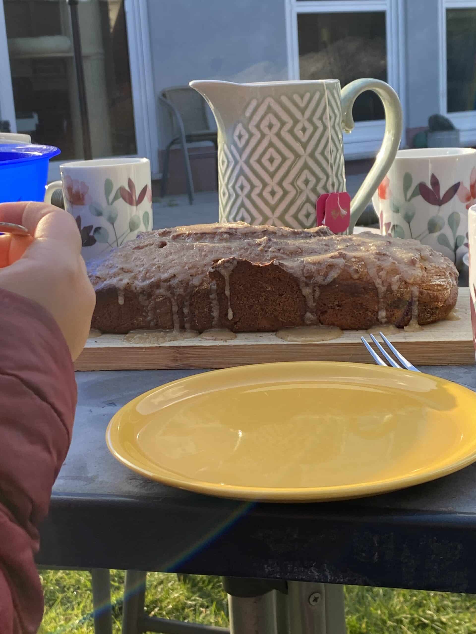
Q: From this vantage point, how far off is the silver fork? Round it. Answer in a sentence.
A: The estimated depth of the silver fork from the camera is 73 cm.
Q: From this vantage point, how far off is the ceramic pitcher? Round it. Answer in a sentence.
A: The estimated depth of the ceramic pitcher from the camera is 96 cm.
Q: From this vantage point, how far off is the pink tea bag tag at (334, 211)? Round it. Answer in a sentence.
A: The estimated depth of the pink tea bag tag at (334, 211) from the camera is 96 cm.
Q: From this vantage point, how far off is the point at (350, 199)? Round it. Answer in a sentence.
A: The estimated depth of the point at (350, 199) from the camera is 99 cm.
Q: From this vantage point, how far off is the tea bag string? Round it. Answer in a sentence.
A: The estimated depth of the tea bag string from the camera is 97 cm.
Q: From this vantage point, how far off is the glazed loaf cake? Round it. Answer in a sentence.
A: The estimated depth of the glazed loaf cake from the camera is 82 cm.
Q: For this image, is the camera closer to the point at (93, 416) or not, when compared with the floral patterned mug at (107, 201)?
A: yes
